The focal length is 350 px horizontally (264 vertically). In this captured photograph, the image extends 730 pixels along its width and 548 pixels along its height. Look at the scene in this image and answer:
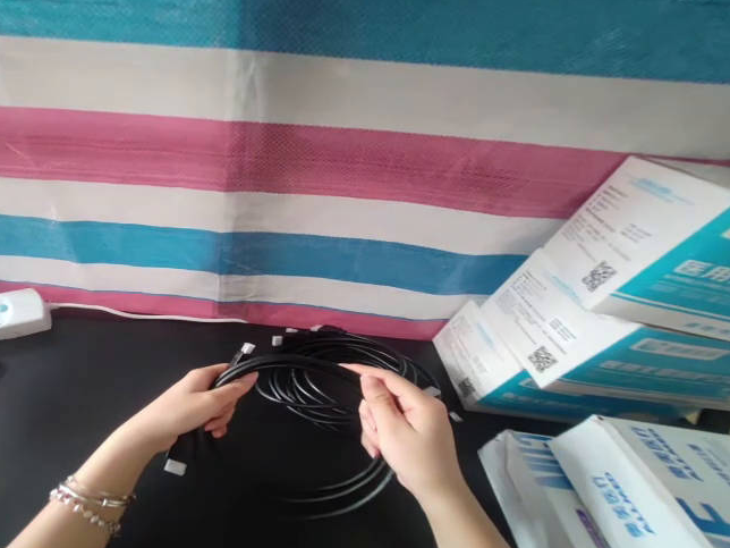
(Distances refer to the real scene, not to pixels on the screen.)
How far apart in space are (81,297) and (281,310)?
0.922 feet

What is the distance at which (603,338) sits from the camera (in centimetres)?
33.1

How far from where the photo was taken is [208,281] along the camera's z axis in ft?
1.33

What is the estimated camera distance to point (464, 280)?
1.568 ft

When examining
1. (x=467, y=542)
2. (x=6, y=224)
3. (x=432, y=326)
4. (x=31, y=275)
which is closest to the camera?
(x=467, y=542)

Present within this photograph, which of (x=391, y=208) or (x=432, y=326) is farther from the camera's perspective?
(x=432, y=326)

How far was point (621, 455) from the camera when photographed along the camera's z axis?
30.1 cm

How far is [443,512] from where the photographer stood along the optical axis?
230 millimetres

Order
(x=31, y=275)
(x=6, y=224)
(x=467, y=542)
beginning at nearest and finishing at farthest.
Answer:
(x=467, y=542)
(x=6, y=224)
(x=31, y=275)

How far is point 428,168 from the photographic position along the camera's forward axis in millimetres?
370

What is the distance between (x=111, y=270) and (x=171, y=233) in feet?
0.38

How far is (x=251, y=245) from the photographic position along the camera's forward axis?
386 mm

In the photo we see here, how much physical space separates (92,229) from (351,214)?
281 millimetres

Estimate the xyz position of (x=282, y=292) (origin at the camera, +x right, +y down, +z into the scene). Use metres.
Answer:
(-0.103, 0.031, 0.452)

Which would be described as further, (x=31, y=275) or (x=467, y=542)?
(x=31, y=275)

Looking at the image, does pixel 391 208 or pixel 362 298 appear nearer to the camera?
pixel 391 208

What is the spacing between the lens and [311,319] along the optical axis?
488 mm

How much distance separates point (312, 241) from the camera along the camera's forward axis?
0.41 meters

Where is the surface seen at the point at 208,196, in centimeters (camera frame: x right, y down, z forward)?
(-14.7, -10.1, 32.6)

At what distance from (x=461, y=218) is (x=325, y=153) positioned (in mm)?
161

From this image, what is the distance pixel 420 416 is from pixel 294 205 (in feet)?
0.88

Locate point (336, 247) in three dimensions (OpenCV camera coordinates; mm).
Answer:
(-33, -39, 416)

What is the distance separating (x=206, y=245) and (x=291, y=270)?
109 mm
